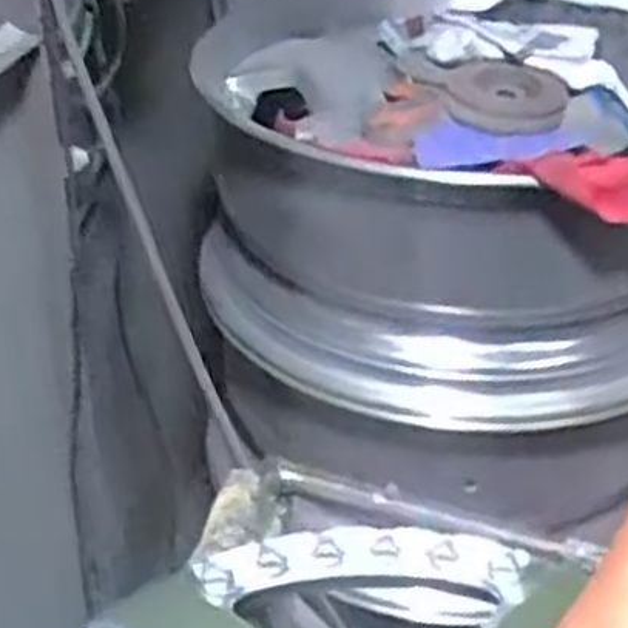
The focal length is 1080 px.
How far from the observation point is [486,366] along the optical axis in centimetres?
84.2

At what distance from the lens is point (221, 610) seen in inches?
22.07

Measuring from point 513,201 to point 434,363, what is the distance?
6.10 inches

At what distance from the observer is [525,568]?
1.952ft

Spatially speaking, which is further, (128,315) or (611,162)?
(128,315)

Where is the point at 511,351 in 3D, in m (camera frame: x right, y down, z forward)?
(0.148, 0.027, 0.836)

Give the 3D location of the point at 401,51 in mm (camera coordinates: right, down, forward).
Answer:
(75, -223, 908)

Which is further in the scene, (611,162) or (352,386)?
(352,386)

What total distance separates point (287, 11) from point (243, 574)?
584 millimetres

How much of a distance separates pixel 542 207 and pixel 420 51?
0.20 meters

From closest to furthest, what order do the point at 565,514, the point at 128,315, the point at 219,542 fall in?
the point at 219,542
the point at 565,514
the point at 128,315

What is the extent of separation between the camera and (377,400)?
87.8 centimetres

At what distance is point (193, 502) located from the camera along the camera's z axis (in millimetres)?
1251

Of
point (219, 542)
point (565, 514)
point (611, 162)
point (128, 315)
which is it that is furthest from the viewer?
point (128, 315)

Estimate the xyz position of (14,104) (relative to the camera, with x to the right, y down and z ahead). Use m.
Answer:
(-0.214, -0.149, 0.746)

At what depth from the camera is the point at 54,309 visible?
86.3 cm

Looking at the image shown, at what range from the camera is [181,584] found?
22.74 inches

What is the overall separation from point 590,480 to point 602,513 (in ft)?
0.13

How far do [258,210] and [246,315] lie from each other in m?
0.10

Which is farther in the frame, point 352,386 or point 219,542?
point 352,386

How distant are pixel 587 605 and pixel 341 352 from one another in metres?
0.48

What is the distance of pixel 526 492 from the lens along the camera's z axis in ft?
3.05

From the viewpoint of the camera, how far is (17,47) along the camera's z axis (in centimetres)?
72.1
